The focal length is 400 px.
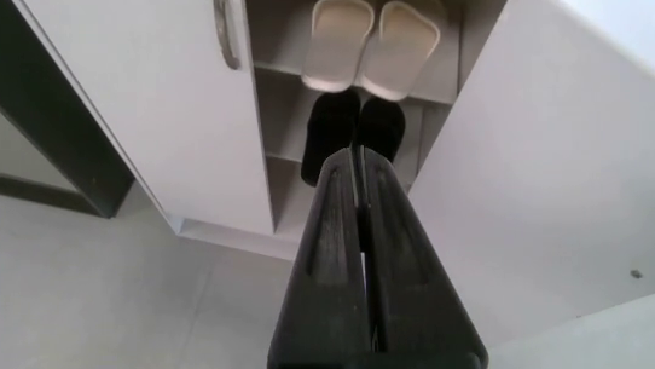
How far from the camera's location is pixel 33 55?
2.355ft

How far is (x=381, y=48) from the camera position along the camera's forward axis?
547 millimetres

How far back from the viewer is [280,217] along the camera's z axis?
0.886 meters

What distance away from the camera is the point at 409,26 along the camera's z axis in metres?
0.562

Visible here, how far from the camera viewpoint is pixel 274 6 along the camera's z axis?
61.0 cm

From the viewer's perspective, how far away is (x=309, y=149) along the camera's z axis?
697mm

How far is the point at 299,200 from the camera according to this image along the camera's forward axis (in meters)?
0.892

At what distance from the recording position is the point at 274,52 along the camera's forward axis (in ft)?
1.868

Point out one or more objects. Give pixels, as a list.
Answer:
- open door [548, 196]
